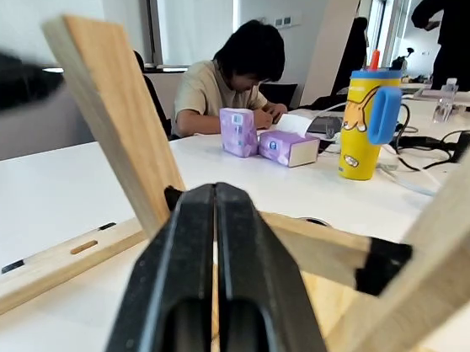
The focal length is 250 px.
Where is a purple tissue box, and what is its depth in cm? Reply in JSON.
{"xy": [238, 131], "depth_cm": 66.8}
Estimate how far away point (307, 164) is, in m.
0.628
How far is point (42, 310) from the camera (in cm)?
25.1
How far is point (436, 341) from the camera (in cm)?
20.8
